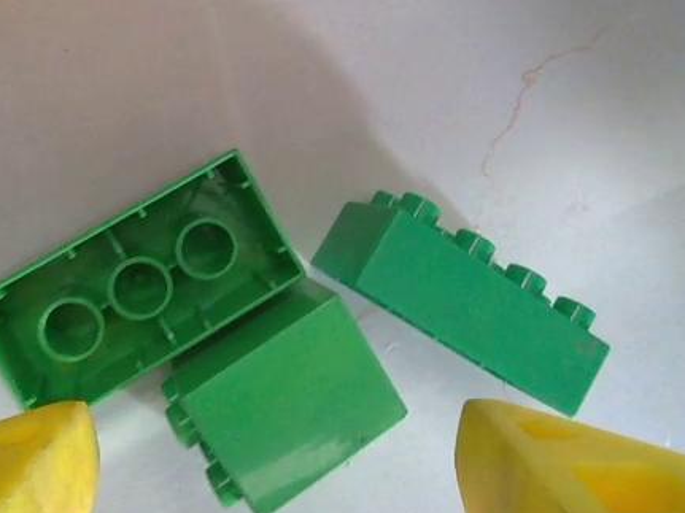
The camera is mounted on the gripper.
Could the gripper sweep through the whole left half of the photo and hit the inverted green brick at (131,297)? yes
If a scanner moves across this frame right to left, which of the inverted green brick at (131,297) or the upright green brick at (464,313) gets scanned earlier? the upright green brick
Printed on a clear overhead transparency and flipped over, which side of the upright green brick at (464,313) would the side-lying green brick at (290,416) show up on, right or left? right
